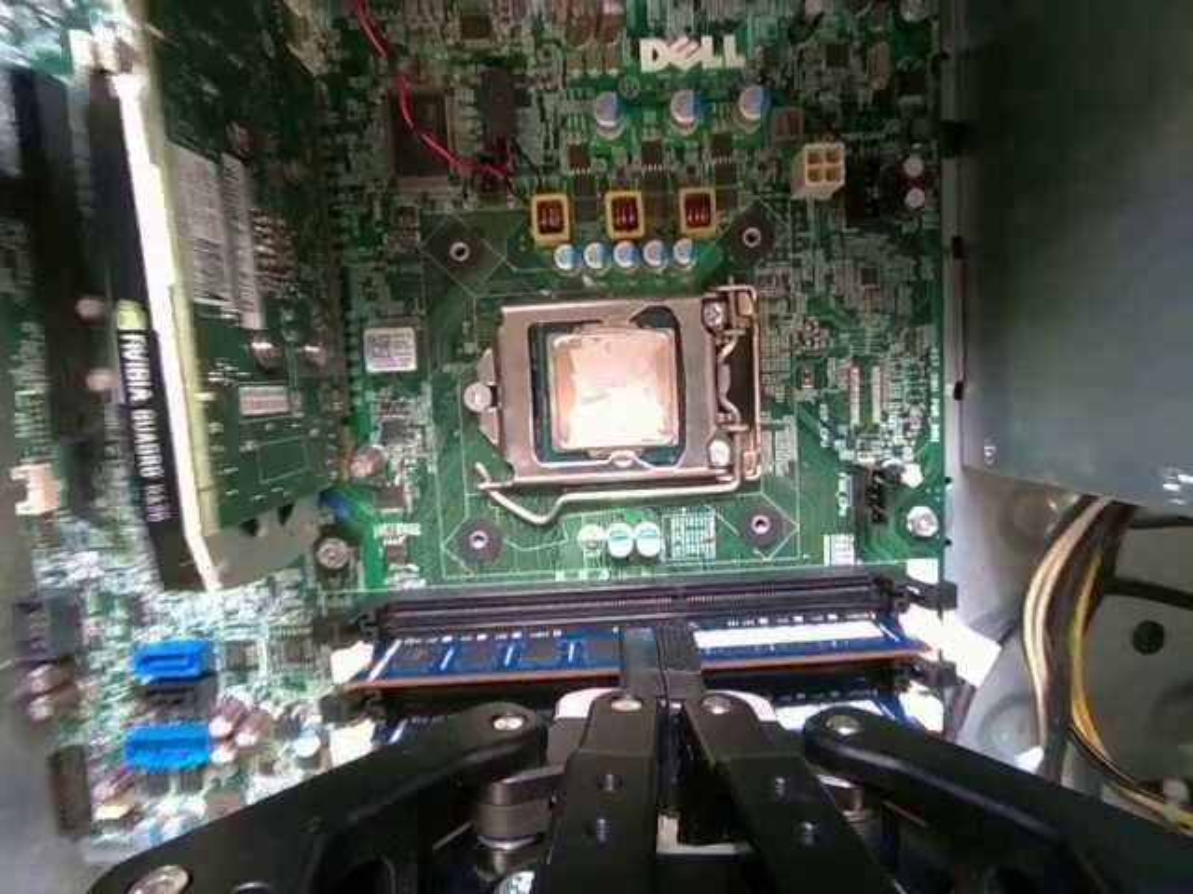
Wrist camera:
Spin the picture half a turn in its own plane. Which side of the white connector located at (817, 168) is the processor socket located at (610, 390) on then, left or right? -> right
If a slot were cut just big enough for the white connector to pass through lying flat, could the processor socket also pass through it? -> no
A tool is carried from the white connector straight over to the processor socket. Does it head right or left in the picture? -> left
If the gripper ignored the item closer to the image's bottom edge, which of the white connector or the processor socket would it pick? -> the white connector
